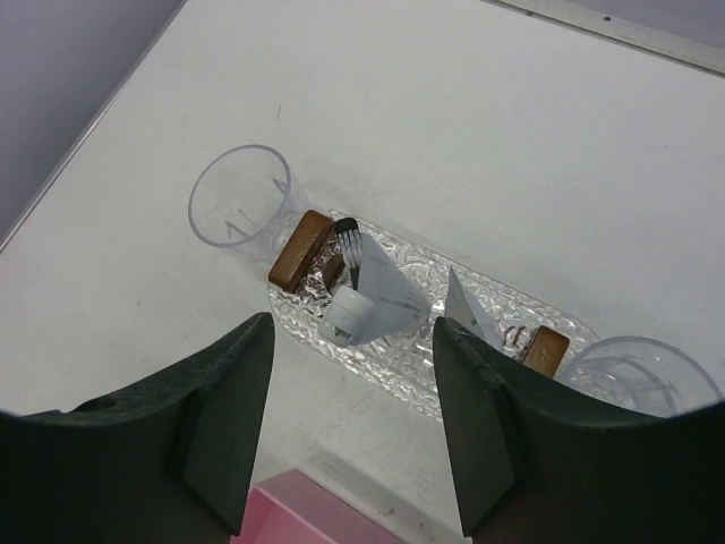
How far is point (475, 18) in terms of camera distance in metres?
0.426

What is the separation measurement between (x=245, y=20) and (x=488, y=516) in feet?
1.760

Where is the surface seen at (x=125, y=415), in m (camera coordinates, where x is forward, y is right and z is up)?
(0.065, -0.035, -0.021)

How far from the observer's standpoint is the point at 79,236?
1.504 feet

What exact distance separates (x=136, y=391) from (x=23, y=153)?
1.866 ft

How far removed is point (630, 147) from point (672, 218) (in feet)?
0.218

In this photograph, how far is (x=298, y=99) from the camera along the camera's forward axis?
444 millimetres

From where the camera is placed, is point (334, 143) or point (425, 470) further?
point (334, 143)

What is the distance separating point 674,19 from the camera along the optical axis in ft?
1.257

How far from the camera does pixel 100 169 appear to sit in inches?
18.76

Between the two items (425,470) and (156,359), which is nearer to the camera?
(425,470)

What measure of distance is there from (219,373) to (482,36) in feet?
1.414

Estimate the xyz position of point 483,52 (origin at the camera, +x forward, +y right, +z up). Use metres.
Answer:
(0.414, 0.115, 0.203)

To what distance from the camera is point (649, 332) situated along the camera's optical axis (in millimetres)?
323

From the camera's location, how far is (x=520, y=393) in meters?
0.081

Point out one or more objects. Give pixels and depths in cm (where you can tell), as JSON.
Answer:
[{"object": "tray", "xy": [414, 355], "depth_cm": 34.9}, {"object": "toothpaste tube", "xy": [385, 297], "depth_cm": 21.3}, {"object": "clear cup", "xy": [228, 217]}, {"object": "black-headed toothbrush", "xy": [348, 237], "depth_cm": 18.3}, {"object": "brown block", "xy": [297, 253], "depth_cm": 30.8}]

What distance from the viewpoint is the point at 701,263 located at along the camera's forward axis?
327 millimetres

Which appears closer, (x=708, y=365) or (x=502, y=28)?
(x=708, y=365)
